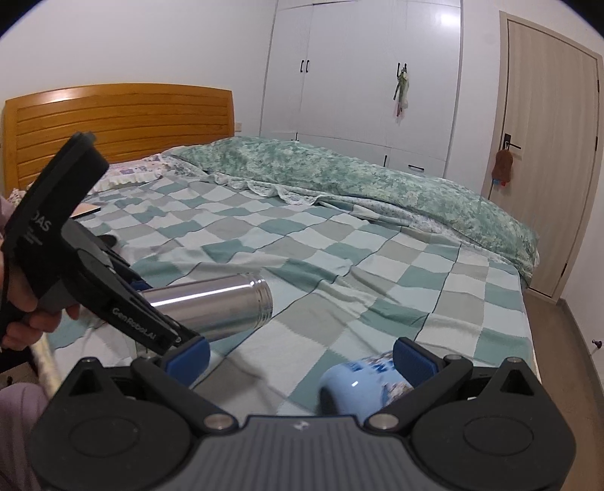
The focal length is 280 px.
> what is distance of the point @ (362,385) to the camera
In mm, please.
231 mm
> From this vantage point, how far off is the spot at (352,135) in mm?
2026 mm
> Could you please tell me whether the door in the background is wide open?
No, it's closed.
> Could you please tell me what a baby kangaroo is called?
A joey
> In terms of depth, which comes first from the camera: the spot at (254,277) or the spot at (234,68)?
The spot at (254,277)
> Is the distance from the camera to the wooden headboard @ (121,121) greater than the distance to the green quilt @ (359,181)? Answer yes or no.
Yes
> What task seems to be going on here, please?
Handling containers on a bed with grippers
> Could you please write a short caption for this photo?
Handheld grippers over a checkered bed
